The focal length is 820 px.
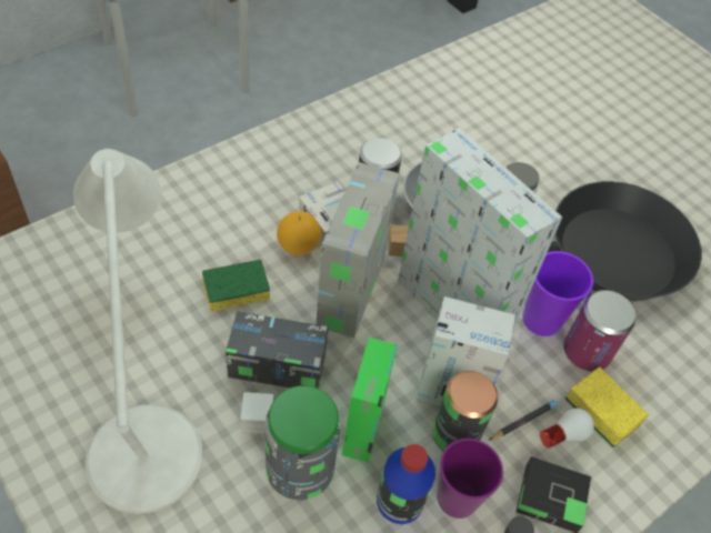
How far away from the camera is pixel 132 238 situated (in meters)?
1.28

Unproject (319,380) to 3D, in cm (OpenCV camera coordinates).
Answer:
(-4.9, 15.6, 111.9)

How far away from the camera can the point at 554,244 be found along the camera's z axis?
128.0 cm

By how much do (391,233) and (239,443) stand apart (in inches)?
15.94

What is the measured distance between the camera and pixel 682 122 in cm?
155.0

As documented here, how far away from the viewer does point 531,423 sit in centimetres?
113.8

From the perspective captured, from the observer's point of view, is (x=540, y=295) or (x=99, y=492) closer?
(x=99, y=492)

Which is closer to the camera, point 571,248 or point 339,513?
point 339,513

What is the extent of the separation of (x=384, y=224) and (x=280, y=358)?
23.6 centimetres

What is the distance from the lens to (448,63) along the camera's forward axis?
159.9 centimetres

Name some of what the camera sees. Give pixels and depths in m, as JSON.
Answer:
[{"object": "pan", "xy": [628, 239], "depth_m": 1.355}, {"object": "cup", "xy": [561, 283], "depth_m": 1.219}, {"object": "box", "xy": [276, 351], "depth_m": 1.093}, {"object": "can", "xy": [464, 409], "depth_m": 1.006}]

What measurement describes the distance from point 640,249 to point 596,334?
28.6cm

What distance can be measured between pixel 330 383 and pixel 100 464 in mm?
321

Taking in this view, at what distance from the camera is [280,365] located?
1.10m

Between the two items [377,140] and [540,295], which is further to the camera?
[377,140]

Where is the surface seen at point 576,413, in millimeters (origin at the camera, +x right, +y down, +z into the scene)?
(299, 199, 1105)

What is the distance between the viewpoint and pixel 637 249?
4.406 ft

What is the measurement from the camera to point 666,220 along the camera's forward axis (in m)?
1.36
